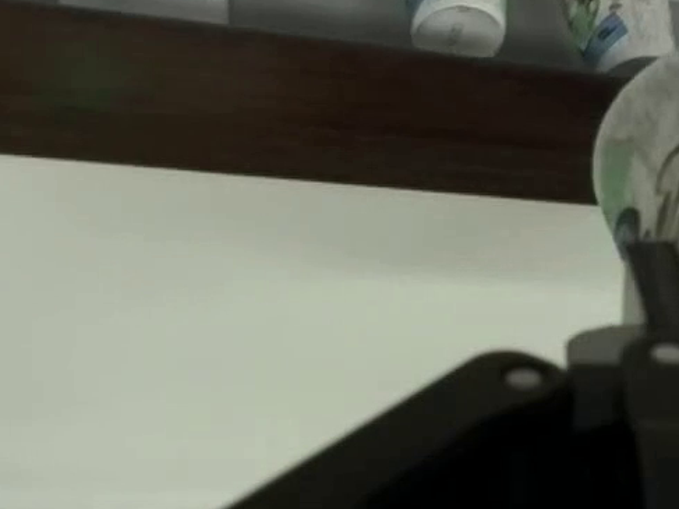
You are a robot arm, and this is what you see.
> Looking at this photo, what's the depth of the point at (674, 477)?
0.093 m
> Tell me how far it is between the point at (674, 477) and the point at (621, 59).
0.654 m
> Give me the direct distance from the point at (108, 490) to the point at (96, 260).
0.220 m
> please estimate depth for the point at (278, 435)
0.475 m
